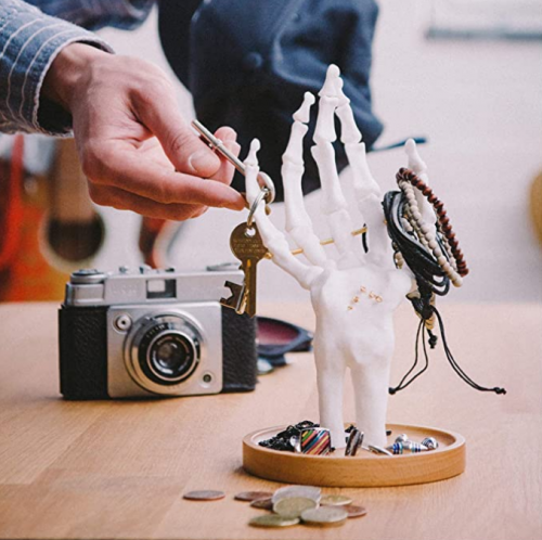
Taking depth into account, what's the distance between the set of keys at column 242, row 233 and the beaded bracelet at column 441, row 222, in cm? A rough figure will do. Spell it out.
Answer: Twelve centimetres
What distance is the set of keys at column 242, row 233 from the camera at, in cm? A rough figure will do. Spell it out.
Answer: Ninety centimetres
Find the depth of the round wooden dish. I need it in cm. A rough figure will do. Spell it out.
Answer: Eighty-three centimetres
